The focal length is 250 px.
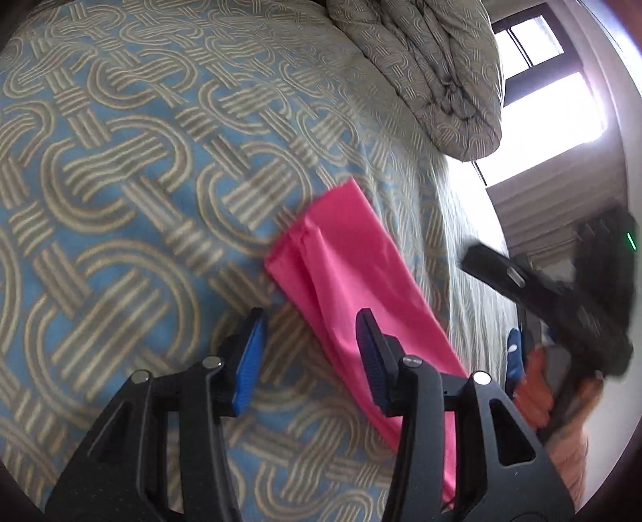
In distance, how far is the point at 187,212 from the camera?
116 millimetres

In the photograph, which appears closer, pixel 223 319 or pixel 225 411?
pixel 225 411

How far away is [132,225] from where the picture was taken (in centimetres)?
9.5

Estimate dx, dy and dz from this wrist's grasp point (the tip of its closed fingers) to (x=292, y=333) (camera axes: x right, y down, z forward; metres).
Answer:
(-0.010, 0.008, 0.000)

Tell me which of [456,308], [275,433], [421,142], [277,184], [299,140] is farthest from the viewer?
[421,142]

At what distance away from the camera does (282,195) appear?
155 mm

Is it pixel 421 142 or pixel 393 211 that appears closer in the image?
pixel 393 211

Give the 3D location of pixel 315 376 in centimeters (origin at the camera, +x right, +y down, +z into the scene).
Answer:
(0.3, 7.0, 12.9)

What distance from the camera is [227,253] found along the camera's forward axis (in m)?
0.124

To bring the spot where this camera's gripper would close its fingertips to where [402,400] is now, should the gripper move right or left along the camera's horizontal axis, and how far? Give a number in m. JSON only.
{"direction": "right", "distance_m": 0.030}

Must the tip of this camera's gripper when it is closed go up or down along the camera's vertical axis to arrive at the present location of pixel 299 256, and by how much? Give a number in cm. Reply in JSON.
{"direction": "up", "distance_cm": 3.4}

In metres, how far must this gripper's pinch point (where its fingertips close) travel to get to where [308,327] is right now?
0.010

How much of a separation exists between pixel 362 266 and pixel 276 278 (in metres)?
0.064

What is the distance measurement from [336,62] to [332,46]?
0.072 metres

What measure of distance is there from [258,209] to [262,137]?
0.198 ft

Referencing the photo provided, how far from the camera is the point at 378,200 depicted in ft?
0.755

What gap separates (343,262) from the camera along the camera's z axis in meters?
0.161

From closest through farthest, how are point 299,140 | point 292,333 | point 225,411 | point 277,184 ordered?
1. point 225,411
2. point 292,333
3. point 277,184
4. point 299,140

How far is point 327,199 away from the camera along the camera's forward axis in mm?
162

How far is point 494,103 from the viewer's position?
368 mm

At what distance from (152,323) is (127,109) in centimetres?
12.9

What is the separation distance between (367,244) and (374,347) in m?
0.089

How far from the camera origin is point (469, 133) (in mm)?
445

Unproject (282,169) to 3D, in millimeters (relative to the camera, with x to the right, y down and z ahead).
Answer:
(-19, -58, 160)

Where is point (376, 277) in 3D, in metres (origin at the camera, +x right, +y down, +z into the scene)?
(0.047, 0.016, 0.171)

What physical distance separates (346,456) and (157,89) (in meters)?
0.275

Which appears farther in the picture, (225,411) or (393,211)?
(393,211)
